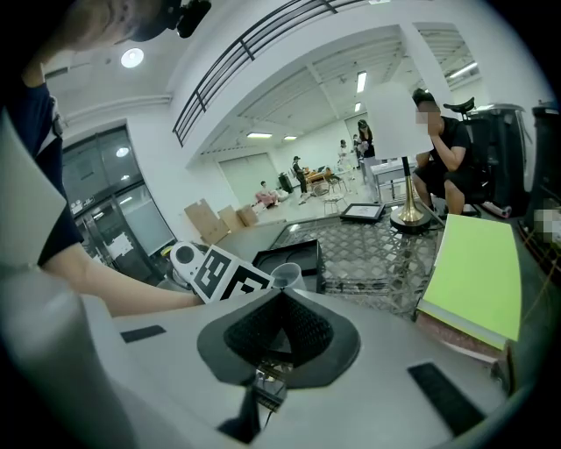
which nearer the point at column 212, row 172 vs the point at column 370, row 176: The point at column 370, row 176
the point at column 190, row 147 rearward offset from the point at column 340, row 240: 229cm
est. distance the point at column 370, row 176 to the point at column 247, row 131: 345cm
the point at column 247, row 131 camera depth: 337cm
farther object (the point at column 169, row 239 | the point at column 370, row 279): The point at column 169, row 239
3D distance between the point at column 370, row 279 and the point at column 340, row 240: 18cm
